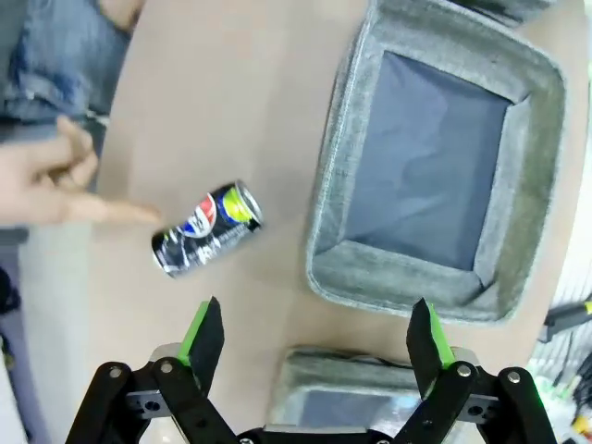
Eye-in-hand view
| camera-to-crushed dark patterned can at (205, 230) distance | 12.0 in |
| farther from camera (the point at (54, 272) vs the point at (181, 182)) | The point at (54, 272) |
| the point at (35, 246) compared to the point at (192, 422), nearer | The point at (192, 422) |
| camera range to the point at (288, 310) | 14.1 in |
